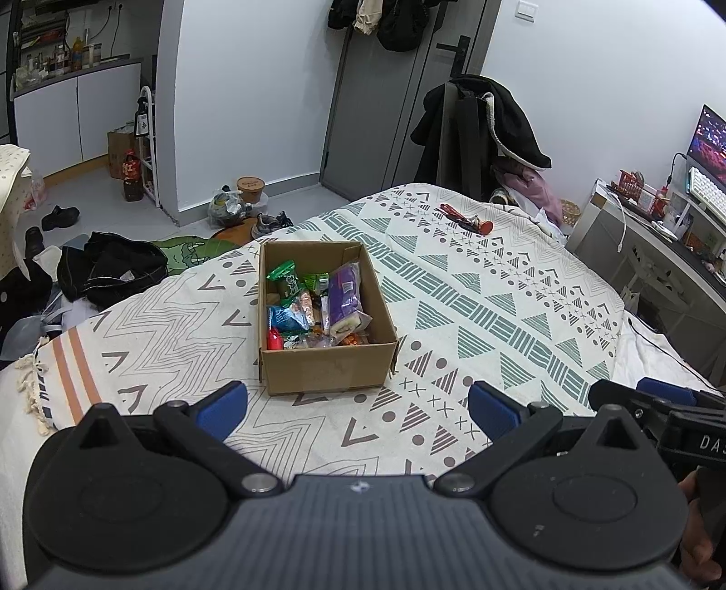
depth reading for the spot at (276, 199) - 171.9 cm
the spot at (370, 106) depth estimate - 152.4 cm
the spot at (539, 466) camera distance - 5.9 cm
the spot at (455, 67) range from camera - 114.9 cm
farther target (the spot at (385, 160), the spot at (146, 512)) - The spot at (385, 160)
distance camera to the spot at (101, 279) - 76.4 cm
